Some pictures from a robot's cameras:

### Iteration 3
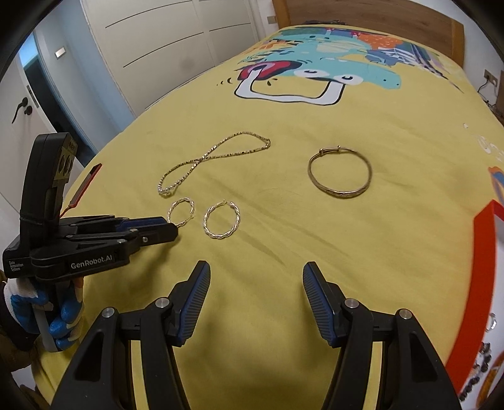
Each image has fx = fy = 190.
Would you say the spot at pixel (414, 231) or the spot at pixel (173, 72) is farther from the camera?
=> The spot at pixel (173, 72)
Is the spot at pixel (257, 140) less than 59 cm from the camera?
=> Yep
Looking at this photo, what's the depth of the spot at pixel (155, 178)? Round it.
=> 26 cm
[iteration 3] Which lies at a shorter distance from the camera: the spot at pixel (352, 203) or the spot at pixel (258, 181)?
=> The spot at pixel (352, 203)

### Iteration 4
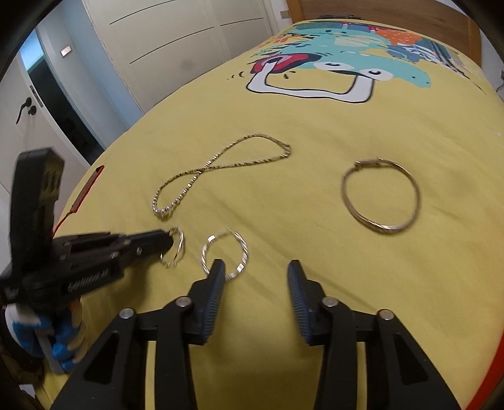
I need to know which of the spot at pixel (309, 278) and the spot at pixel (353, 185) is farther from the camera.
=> The spot at pixel (353, 185)
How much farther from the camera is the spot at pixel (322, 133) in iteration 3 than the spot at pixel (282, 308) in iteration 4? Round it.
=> 11 cm
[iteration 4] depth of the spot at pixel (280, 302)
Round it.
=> 11 cm
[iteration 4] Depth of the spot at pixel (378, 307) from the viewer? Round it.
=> 9 cm
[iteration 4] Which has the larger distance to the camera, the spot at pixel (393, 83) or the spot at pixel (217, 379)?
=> The spot at pixel (393, 83)
